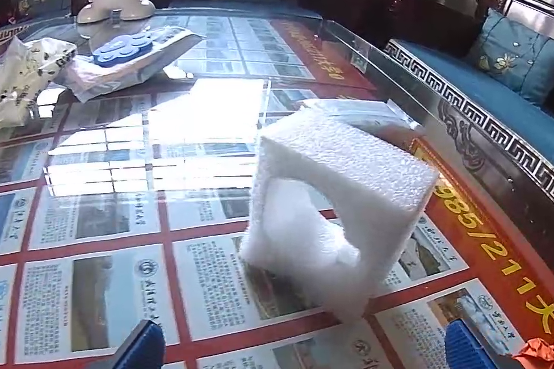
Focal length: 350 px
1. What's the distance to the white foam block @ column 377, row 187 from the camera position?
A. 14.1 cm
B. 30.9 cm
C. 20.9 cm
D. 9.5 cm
A
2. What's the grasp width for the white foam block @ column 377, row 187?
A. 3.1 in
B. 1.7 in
A
